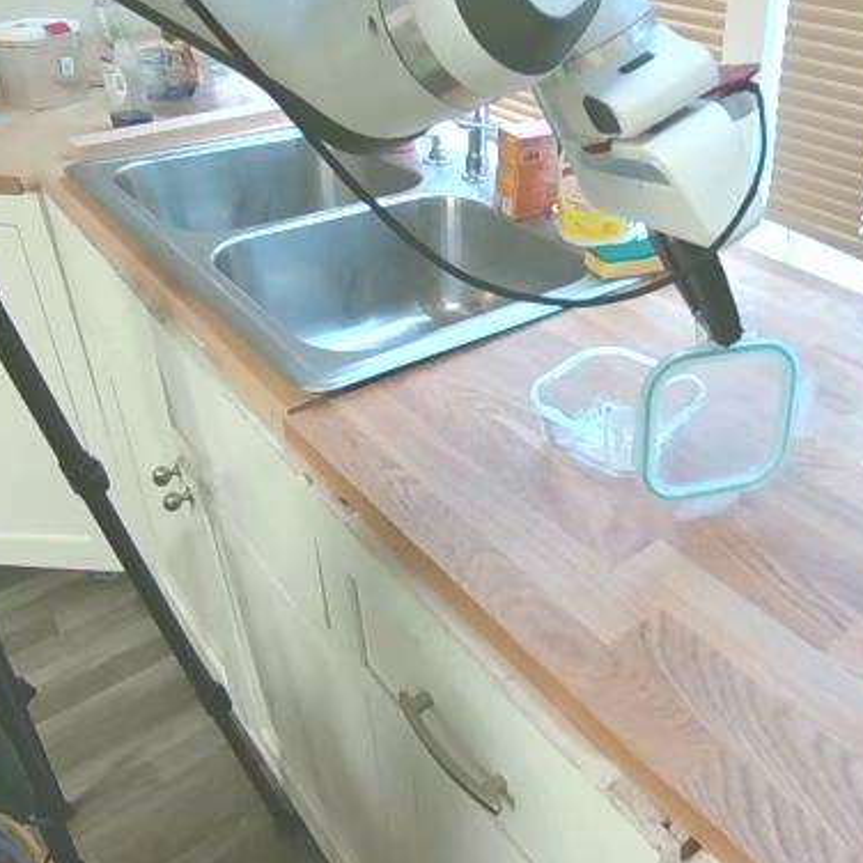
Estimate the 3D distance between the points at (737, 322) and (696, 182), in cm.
16.5
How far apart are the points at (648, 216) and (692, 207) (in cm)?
8.5
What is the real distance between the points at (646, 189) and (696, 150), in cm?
7.1
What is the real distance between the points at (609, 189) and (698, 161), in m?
0.137
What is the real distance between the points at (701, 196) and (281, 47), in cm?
23.2
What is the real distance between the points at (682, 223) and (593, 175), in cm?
12.0
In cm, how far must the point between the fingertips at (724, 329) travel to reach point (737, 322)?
1.2
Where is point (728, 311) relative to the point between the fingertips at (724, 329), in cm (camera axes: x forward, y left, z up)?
-1.6, 0.0, 1.2
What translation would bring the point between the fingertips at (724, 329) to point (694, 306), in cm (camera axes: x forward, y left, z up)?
-0.8, 2.2, 1.6
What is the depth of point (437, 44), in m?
0.431
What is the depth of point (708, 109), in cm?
49.4
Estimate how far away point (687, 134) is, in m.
0.489
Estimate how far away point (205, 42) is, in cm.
44.8
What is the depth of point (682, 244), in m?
0.581
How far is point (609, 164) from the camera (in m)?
0.597
